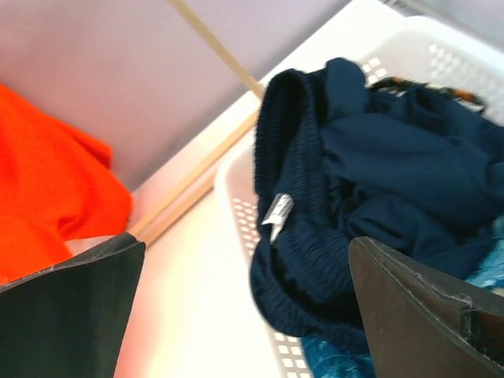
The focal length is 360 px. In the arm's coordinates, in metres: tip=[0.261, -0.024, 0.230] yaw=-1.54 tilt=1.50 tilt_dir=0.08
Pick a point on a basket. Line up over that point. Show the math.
Basket: at (425, 53)
Where the gripper would land: (416, 348)
Gap right in the picture: about 0.093 m
Gap up in the picture: about 0.231 m
Picture right, in the arm's axes = (cos(yaw), sin(yaw)) = (cos(-1.54), sin(-1.54)) = (0.031, -1.000)
Picture up, in the arm's axes = (-sin(yaw), cos(yaw)) = (1.000, 0.031)
Move = gap right * picture right + gap up * picture up = 0.093 * (0.031, -1.000) + 0.231 * (1.000, 0.031) = (0.234, -0.086) m
Goal = tip + move = (0.261, -0.024) + (0.234, -0.086) = (0.495, -0.110) m
Distance to move = sqrt(0.234^2 + (-0.086)^2) = 0.249 m
Lined up before moving (within 0.02 m)? 0.249 >= 0.02, so no
